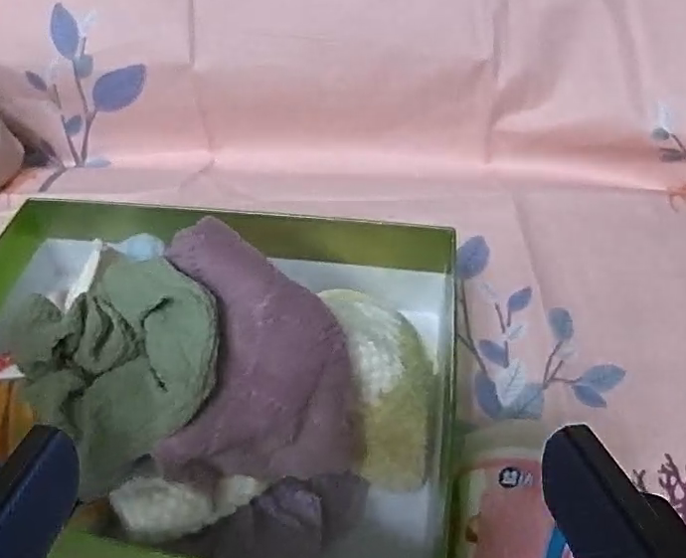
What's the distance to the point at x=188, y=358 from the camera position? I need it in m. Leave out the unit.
0.223
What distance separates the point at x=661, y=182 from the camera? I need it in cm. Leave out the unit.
49.4
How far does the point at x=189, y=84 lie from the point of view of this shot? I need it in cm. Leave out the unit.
48.5
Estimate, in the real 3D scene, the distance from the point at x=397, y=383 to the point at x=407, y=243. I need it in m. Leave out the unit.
0.094
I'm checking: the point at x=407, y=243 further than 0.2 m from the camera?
Yep
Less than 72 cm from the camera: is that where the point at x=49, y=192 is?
Yep
